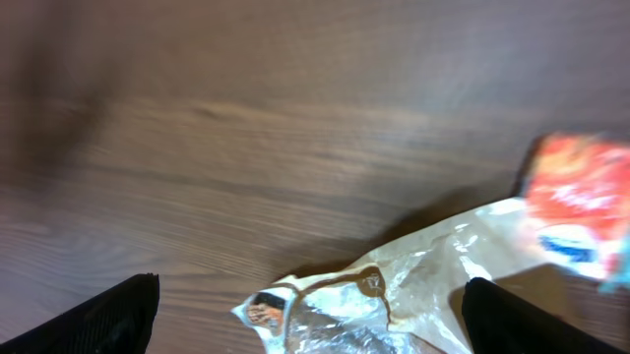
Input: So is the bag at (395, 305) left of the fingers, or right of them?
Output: Right
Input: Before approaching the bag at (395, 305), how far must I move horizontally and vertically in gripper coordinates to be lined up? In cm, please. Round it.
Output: Right: 6 cm, then down: 10 cm
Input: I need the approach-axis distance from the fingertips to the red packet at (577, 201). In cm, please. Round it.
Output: 9 cm
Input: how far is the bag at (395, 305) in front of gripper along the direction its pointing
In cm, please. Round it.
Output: 9 cm
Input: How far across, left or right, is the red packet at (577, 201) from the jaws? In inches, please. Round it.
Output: Right: 6 in
